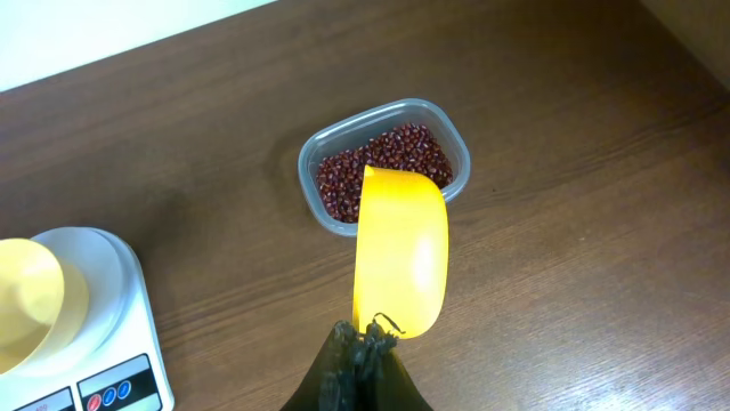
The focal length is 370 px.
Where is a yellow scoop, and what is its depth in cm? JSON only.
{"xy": [402, 260], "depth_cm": 10.2}
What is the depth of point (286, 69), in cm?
50.3
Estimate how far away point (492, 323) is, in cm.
37.0
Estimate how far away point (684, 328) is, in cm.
36.2
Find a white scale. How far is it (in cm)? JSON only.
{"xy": [105, 376], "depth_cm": 34.6}
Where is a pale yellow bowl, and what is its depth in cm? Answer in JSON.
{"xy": [43, 291], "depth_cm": 35.7}
